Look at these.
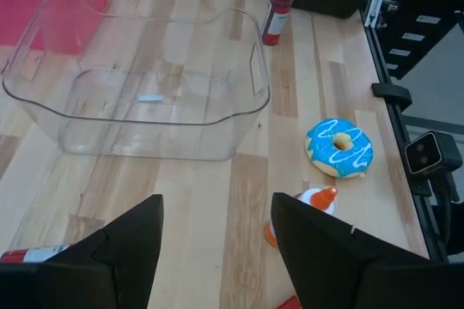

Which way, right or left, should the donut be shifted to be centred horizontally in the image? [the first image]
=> Left
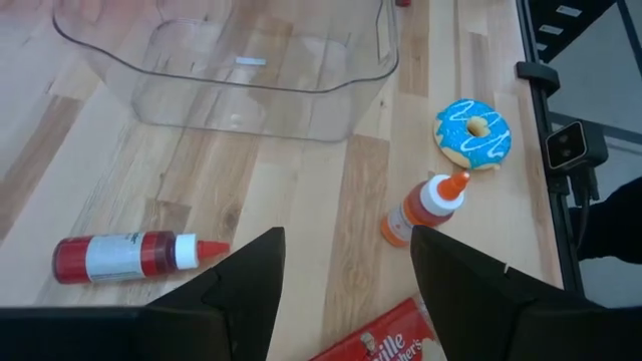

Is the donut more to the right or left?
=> Right
